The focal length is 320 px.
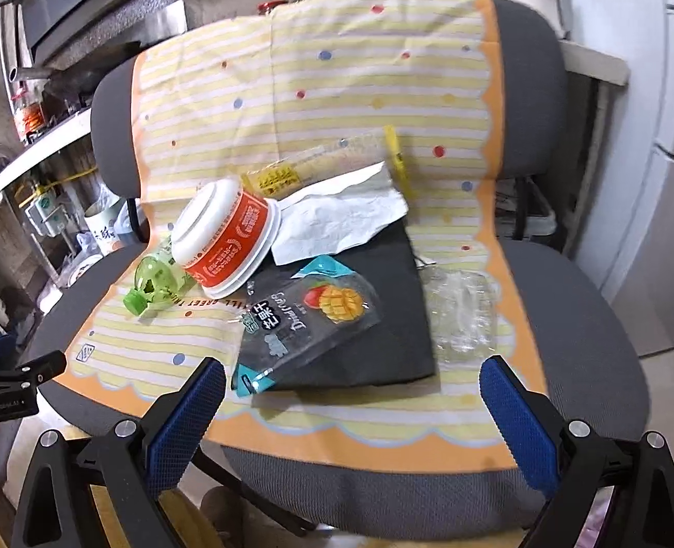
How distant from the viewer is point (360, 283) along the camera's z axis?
0.289m

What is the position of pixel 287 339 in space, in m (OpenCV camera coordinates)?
(-0.040, 0.053, 0.251)

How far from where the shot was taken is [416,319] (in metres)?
0.274

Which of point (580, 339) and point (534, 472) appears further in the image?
point (580, 339)

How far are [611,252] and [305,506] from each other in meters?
0.698

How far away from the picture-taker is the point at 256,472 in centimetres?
21.2

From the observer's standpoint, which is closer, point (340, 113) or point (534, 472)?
point (534, 472)

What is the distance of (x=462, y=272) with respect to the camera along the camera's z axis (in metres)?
0.333

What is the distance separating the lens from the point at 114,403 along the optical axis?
10.35 inches

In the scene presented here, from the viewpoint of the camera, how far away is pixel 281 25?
0.325m

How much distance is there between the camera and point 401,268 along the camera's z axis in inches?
12.59

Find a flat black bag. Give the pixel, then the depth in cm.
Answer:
[390,312], 28.2 cm

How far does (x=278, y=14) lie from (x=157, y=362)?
0.464 metres

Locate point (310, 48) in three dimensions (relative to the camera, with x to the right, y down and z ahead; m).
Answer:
(-0.037, -0.289, 0.334)

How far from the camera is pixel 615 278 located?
466 millimetres

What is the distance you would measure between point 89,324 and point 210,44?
45.9 centimetres

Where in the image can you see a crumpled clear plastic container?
(461, 315)

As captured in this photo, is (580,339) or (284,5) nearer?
(580,339)

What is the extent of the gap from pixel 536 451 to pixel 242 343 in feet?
0.772
